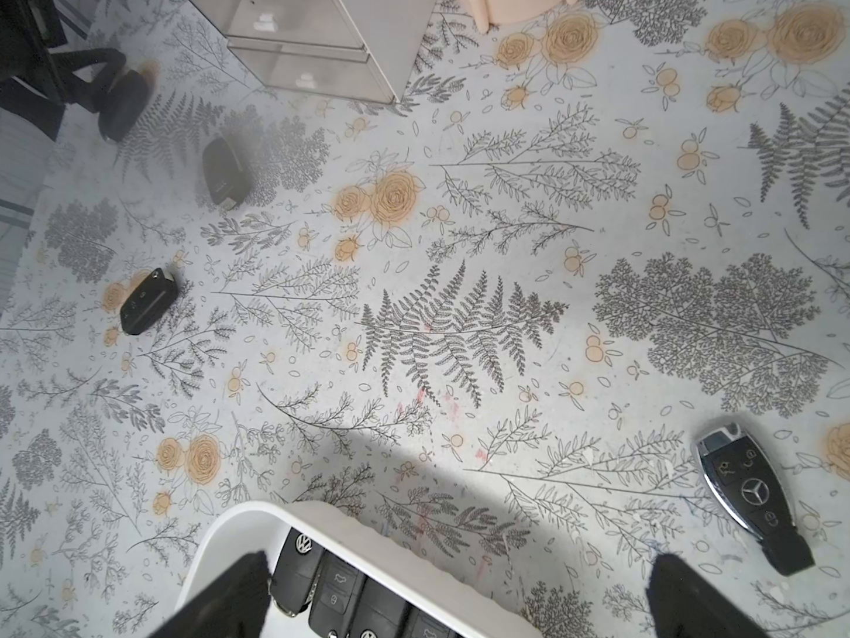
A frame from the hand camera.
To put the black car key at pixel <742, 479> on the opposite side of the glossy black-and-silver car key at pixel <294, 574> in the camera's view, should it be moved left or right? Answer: Left.
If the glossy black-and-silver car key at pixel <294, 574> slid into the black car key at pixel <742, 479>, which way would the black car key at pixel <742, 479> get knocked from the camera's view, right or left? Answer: Right.
